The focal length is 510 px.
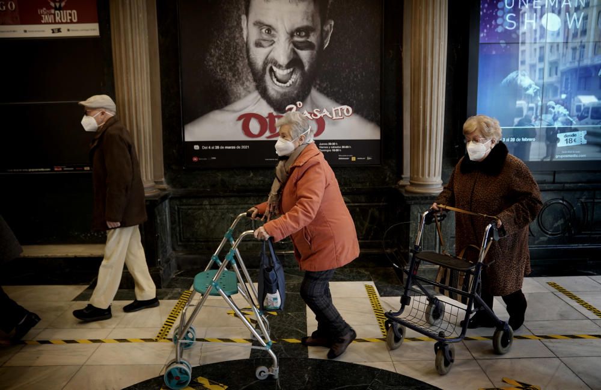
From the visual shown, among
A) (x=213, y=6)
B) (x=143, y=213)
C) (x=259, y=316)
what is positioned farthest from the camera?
(x=213, y=6)

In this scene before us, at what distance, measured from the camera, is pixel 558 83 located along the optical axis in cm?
545

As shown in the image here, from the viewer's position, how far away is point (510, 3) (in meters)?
5.29

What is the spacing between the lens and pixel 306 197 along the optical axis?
330cm

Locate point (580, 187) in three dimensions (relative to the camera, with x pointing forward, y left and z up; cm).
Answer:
(555, -302, 8)

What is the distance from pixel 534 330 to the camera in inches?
164

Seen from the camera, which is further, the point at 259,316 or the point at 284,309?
the point at 284,309

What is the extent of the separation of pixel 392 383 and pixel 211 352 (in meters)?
1.35

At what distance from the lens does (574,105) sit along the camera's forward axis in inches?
216

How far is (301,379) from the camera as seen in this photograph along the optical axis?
348 cm

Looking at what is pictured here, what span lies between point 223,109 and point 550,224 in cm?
377

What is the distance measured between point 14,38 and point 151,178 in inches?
86.3

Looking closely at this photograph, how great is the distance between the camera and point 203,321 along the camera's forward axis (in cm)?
441

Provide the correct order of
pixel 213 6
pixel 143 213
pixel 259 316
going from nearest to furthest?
pixel 259 316 → pixel 143 213 → pixel 213 6

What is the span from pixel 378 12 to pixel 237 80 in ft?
5.38

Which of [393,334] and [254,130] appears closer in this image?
[393,334]

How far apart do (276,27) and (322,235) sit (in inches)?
111

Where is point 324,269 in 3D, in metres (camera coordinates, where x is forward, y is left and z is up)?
(3.46, -0.16, -0.50)

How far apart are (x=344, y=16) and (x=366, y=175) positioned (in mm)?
1697

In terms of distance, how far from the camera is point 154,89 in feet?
17.8

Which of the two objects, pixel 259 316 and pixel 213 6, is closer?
pixel 259 316

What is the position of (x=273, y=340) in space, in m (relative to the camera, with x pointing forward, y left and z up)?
(4.04, 0.21, -1.14)

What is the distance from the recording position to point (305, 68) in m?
5.44
